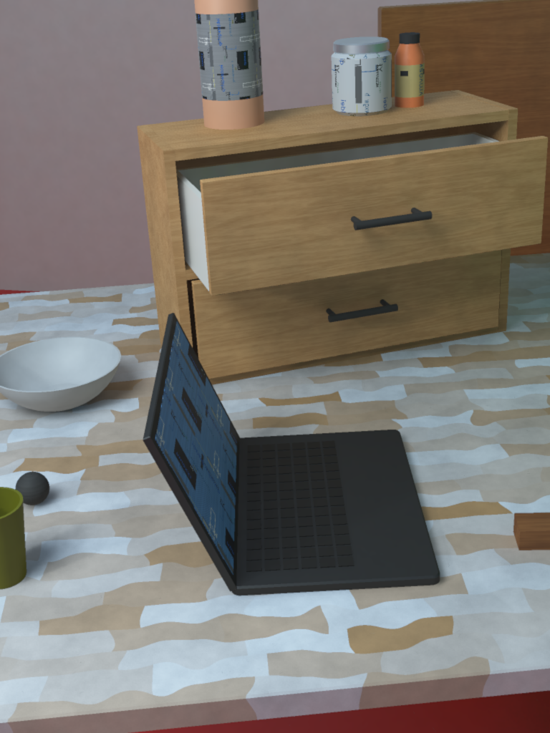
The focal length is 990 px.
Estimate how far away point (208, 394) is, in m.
1.206
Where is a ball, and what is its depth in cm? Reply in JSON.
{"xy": [33, 487], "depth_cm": 115.7}
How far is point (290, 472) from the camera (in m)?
1.194
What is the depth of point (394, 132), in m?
1.387
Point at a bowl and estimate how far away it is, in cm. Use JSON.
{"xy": [57, 372], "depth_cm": 148.9}
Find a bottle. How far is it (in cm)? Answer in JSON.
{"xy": [409, 71], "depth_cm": 145.8}
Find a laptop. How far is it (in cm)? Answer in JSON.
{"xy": [285, 492], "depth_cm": 115.2}
